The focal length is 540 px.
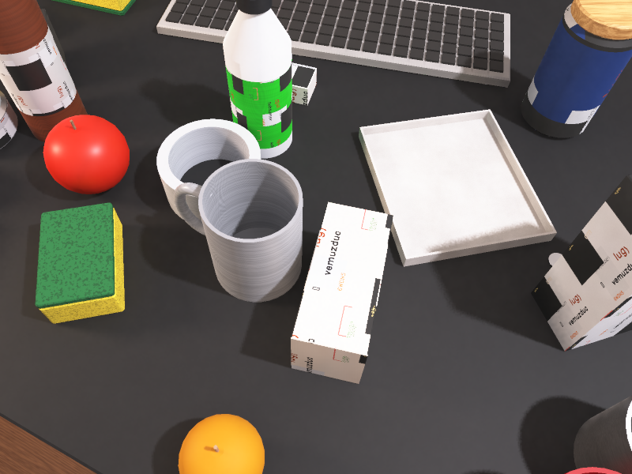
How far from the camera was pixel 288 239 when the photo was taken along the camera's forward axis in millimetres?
414

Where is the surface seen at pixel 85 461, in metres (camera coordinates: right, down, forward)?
(-0.173, 0.169, 0.402)

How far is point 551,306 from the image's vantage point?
0.46 metres

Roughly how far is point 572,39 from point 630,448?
0.36 meters

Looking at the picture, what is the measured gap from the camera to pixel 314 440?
16.35 inches

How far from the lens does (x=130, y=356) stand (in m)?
0.45

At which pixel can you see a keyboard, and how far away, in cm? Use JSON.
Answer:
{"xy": [371, 34], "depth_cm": 65.9}

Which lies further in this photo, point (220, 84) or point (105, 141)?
point (220, 84)

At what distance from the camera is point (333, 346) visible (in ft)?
1.27

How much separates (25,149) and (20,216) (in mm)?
88

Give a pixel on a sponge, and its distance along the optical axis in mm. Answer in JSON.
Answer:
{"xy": [80, 263], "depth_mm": 451}

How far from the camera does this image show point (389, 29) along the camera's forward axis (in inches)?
26.17

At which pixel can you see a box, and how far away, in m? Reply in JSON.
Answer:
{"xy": [341, 293], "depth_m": 0.410}

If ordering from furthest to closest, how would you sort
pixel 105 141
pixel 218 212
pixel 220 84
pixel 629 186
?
pixel 220 84
pixel 105 141
pixel 218 212
pixel 629 186

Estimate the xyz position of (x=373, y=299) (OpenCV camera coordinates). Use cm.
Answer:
(4.4, 4.8, 40.8)

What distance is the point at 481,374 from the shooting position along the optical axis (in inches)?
17.63

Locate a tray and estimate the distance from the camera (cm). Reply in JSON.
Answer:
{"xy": [453, 187], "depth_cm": 55.0}

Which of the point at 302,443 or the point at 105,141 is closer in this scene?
the point at 302,443

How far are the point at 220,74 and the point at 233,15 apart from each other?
3.62 inches

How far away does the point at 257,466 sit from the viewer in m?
0.37

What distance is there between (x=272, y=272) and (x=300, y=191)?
0.07 m
